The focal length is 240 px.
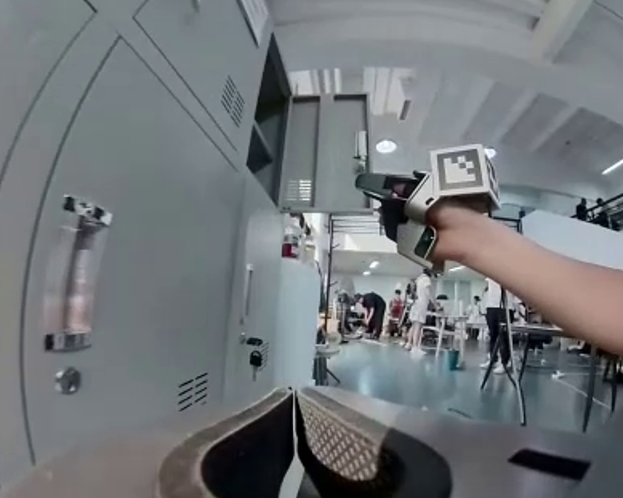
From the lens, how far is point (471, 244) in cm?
26.2

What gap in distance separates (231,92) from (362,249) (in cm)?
416.8

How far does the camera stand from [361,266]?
4666 millimetres

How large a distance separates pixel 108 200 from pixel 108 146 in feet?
0.147

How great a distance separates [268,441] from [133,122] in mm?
257

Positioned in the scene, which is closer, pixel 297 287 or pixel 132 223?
pixel 132 223

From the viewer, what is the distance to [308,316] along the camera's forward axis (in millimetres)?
881

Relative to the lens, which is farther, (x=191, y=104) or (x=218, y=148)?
(x=218, y=148)

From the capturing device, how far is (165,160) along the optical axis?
0.224 metres

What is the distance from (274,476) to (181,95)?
13.62 inches

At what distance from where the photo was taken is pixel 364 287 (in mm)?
4620

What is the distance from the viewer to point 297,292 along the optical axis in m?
0.804

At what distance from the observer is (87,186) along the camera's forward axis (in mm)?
137

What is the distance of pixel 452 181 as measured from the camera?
0.866 ft

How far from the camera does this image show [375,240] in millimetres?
4390

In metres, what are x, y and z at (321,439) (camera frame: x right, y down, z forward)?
(0.005, 0.074, 0.078)

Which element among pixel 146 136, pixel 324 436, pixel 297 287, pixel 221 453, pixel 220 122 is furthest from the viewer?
pixel 297 287

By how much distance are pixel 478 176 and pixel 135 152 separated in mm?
352

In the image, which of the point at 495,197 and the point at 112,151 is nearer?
the point at 112,151

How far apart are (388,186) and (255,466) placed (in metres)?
0.342

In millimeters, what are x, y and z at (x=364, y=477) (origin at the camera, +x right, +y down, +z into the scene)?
(19, 73, 58)

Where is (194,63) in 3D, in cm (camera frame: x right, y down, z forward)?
(-14.0, -24.0, 24.8)

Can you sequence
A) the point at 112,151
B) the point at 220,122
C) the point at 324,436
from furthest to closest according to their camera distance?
the point at 220,122, the point at 112,151, the point at 324,436
